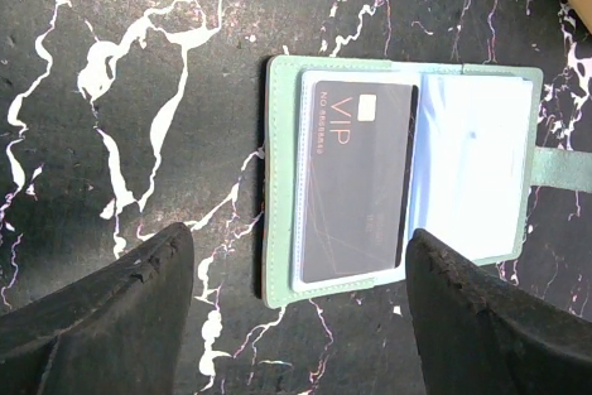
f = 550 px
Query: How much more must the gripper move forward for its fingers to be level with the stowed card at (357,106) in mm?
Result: Approximately 85 mm
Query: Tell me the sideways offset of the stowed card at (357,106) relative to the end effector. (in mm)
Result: Right 24 mm
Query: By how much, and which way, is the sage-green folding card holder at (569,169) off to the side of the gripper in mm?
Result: Right 145 mm
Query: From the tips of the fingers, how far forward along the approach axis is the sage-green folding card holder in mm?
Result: Approximately 108 mm
